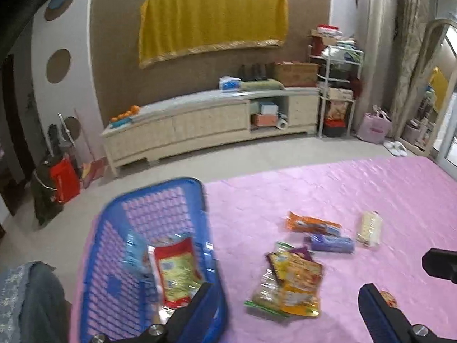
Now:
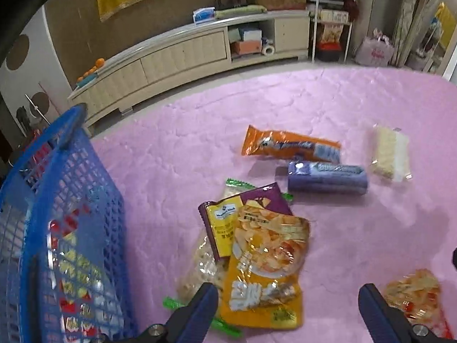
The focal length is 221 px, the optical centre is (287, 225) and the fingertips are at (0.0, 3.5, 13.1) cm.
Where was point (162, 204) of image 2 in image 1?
[235, 251]
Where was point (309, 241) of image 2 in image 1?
[323, 275]
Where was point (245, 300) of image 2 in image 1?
[292, 300]
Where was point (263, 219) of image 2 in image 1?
[301, 263]
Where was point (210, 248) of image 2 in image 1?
[273, 275]
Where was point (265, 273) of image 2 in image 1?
[302, 288]
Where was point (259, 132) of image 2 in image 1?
[296, 216]
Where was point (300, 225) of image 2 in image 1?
[319, 267]
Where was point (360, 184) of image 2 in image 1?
[350, 247]
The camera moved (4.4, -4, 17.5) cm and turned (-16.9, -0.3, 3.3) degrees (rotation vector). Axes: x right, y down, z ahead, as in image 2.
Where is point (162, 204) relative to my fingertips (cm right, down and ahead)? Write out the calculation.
Match in image 1: (235, 251)
Lens distortion: too large to triangulate
Depth by eye ≈ 21.0 cm
Right of the camera ≈ -13.4 cm
Down from the camera ≈ -2.2 cm
From the fingertips = (right, down, depth) - fingertips = (-13.4, -2.2, 21.0) - (0.0, 3.5, 13.1) = (-13.4, -5.7, 7.9) cm
Would the fingertips close on that exact spot? no
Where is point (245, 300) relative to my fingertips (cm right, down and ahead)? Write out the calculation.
Match in image 1: (292, 300)
Lens distortion: small
Without the rotation = (292, 300) rotated by (16.9, 0.3, -3.3) degrees = (295, 232)
Parallax in y = 232 - 300 = -68 px
Pixels from centre = 232 - 225 = 7 px
Depth = (focal length * move down - pixels from centre * move ahead) / parallax = (221 * (-4) - 7 * 17.5) / (-68) = (-884 - 122.5) / (-68) = -1006.5 / (-68) = 14.8 cm
Right of the camera ≈ -3.0 cm
Down from the camera ≈ 5.3 cm
From the fingertips = (right, down, depth) - fingertips = (-3.0, 5.3, 14.8) - (0.0, 3.5, 13.1) = (-3.0, 1.8, 1.7) cm
Would the fingertips close on that exact spot? no
